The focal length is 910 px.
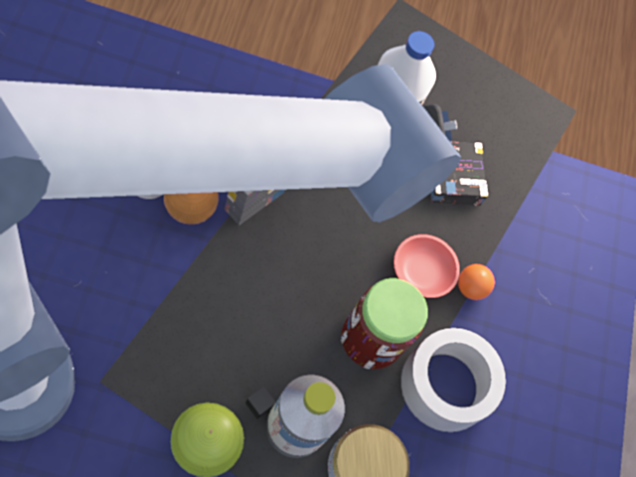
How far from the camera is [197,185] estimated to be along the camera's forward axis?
2.012 feet

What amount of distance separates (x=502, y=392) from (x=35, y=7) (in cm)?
75.0

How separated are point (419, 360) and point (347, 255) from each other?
16.5 cm

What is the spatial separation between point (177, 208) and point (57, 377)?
0.230 meters

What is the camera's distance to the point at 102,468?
948 millimetres

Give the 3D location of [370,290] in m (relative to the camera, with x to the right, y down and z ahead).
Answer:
(0.056, 0.056, 0.969)

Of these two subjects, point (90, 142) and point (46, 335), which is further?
point (46, 335)

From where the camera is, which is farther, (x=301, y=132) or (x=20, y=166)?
(x=301, y=132)

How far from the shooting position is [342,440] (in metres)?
0.975

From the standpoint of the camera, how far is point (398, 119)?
737mm

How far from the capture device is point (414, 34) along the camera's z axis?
1024 mm

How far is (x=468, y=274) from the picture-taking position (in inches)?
42.67

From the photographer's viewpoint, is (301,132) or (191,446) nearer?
(301,132)

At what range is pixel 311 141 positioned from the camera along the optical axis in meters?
0.667

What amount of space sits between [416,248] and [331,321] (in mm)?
146

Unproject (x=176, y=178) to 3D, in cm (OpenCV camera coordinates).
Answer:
(-9.3, -3.9, 59.4)

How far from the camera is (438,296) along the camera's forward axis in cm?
110.5
